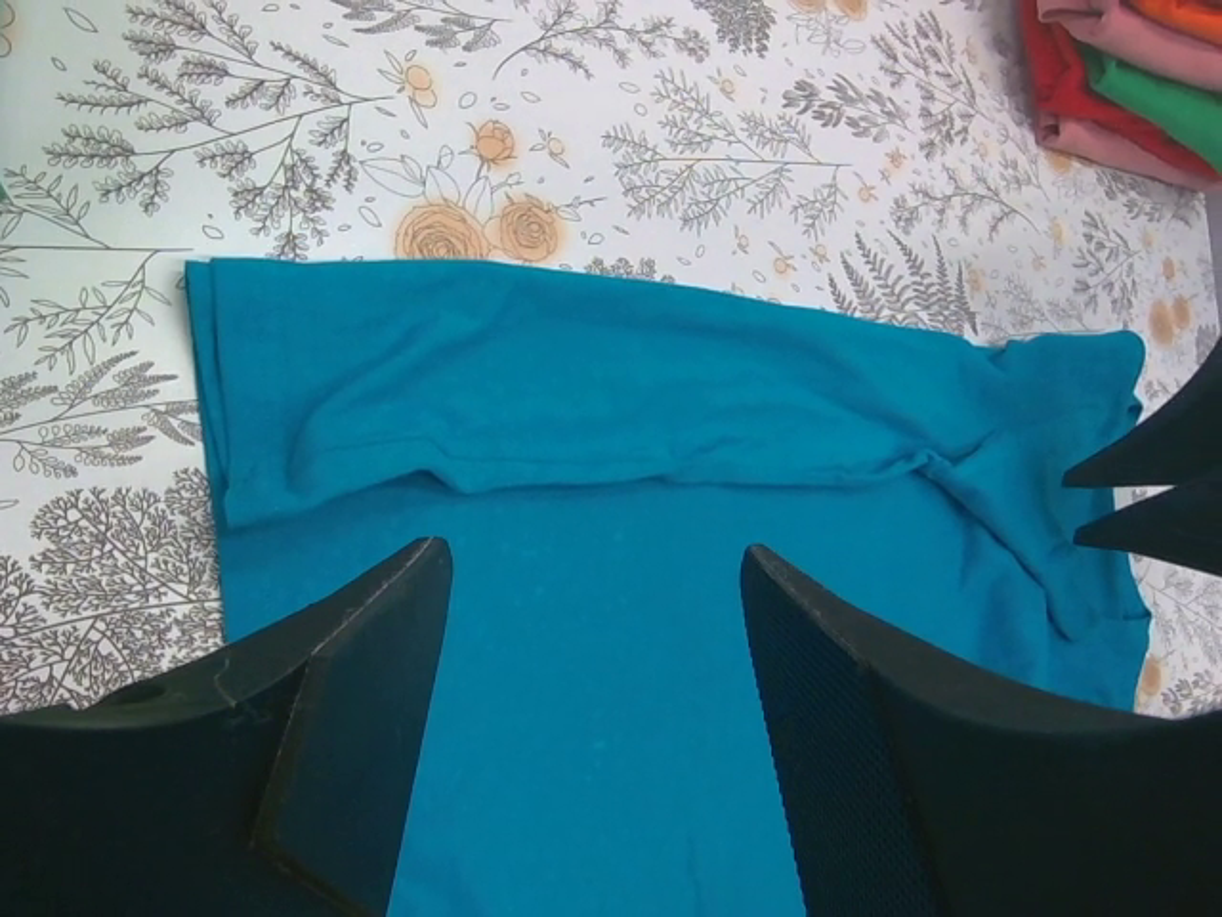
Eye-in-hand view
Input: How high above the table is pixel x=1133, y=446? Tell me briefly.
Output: Measured up from the table, pixel x=1133, y=446 is at 6.1 cm.
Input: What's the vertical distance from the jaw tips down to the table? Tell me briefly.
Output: To bring its tips level with the table, the hand must descend 15.3 cm.
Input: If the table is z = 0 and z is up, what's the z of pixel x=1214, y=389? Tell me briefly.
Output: Relative to the table, the height of pixel x=1214, y=389 is 10.4 cm.
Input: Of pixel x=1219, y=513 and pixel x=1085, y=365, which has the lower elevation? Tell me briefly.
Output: The one that's lower is pixel x=1085, y=365.
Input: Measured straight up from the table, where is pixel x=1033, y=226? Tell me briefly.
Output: Pixel x=1033, y=226 is 0.0 cm above the table.
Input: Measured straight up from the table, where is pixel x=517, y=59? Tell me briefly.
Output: Pixel x=517, y=59 is 0.0 cm above the table.
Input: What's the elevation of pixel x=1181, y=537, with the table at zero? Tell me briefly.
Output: Relative to the table, the height of pixel x=1181, y=537 is 8.6 cm.
